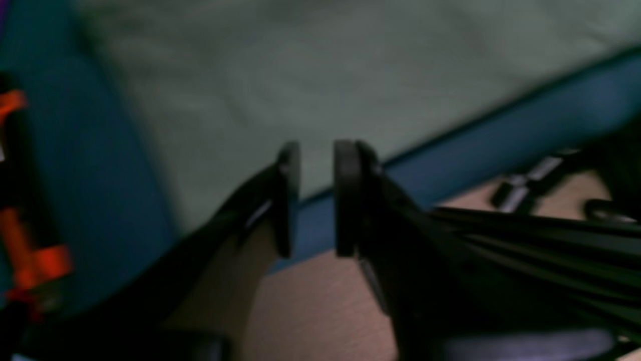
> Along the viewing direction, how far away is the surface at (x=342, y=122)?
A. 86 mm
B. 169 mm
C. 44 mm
B
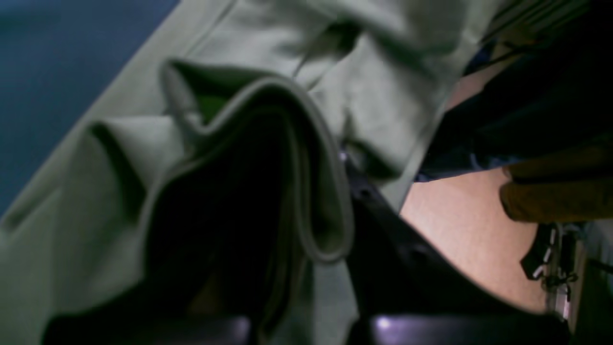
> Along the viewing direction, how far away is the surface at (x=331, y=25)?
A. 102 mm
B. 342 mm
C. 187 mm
C
